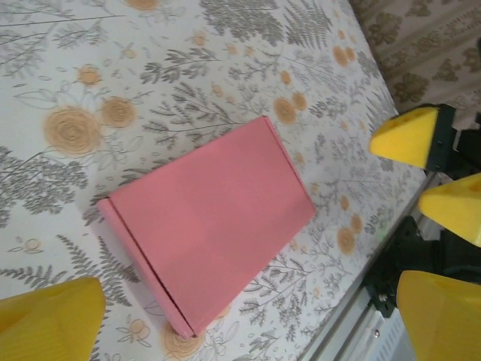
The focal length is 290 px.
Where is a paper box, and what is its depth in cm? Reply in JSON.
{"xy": [203, 222], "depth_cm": 25.8}
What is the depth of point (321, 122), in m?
0.447
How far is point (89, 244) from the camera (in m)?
0.226
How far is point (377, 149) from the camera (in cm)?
27.2
